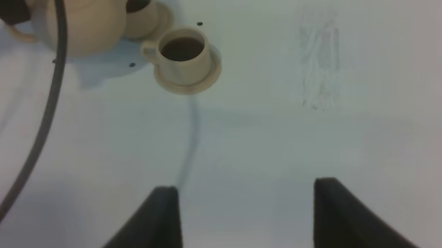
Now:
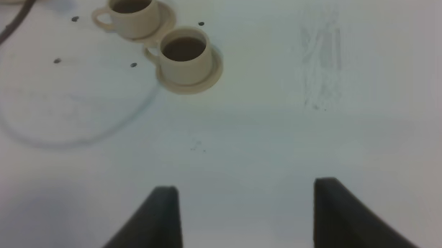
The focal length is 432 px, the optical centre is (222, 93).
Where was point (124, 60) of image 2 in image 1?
[122, 60]
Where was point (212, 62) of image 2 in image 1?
[211, 62]
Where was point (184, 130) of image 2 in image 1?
[183, 130]
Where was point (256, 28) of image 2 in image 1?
[255, 28]
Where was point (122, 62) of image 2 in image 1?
[120, 62]
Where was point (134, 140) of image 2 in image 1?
[132, 140]
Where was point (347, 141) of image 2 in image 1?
[345, 142]
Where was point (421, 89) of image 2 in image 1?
[419, 89]
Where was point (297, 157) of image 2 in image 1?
[295, 157]
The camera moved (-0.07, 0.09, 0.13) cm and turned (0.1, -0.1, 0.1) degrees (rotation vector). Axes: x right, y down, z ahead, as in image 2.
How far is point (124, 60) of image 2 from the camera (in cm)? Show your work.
Same point in image 1: (122, 60)
Lens distortion: small
Without the rotation = (122, 60) rotated by (-0.1, 0.1, -0.1) degrees = (123, 61)
Shift in x = 123 - 124 = -1 px, too small to triangulate
Depth ≈ 52.2 cm
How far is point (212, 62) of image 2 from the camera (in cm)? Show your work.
Same point in image 1: (211, 62)
Lens distortion: small
Without the rotation = (211, 62) rotated by (-0.1, 0.1, -0.1) degrees = (212, 63)
Shift in y = 63 - 62 = 1 px, too small to triangulate
Depth ≈ 50.0 cm
